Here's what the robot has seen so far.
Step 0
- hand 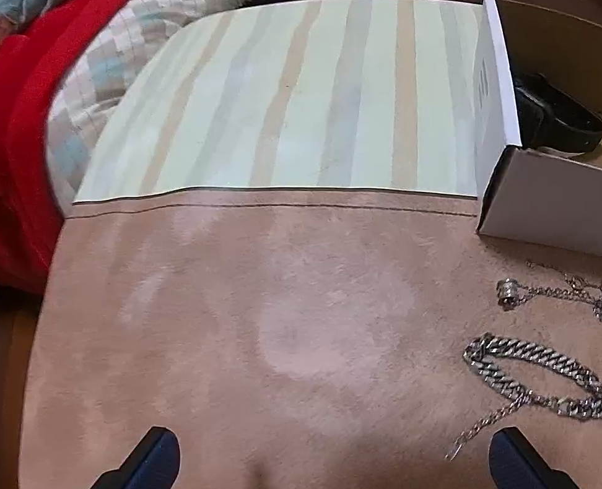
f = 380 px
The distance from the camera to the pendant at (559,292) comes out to 152 mm.
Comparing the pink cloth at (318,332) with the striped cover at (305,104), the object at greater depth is the striped cover.
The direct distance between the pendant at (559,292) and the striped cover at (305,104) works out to 184 mm.
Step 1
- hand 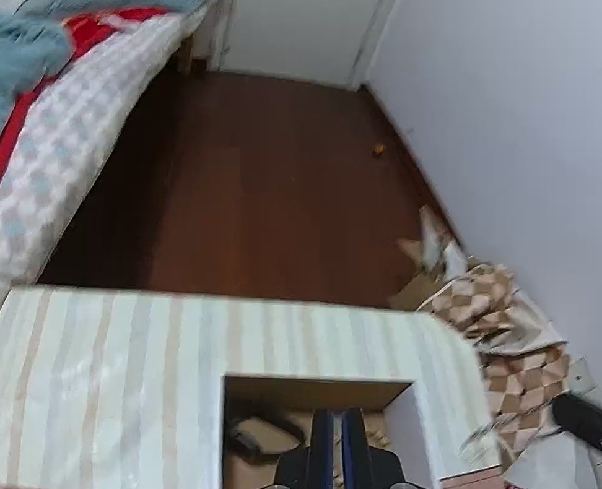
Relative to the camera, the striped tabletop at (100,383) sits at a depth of 315 mm.
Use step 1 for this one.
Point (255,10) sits 1847 mm from the camera.
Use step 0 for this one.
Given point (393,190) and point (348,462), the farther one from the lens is point (393,190).
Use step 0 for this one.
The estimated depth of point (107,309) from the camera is 205 mm.
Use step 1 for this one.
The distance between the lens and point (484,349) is 745 mm.
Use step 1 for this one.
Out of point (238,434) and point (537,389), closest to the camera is point (238,434).
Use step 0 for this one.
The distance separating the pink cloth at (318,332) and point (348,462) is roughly 61 mm.
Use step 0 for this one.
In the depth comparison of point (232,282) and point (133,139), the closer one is point (232,282).
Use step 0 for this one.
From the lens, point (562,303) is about 150 mm away.
